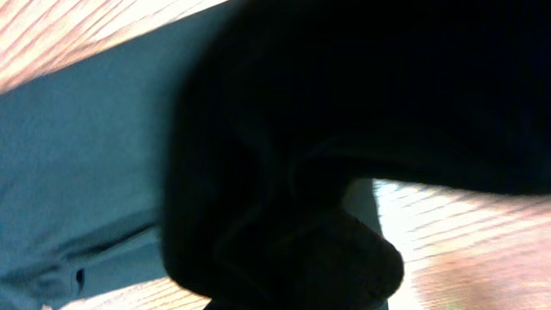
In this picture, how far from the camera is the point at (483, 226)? 189mm.
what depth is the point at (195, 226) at 213mm.
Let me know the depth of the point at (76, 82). 185mm.
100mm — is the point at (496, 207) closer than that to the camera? No.
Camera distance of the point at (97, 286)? 261mm.
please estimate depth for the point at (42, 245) 244mm.
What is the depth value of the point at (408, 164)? 173mm.
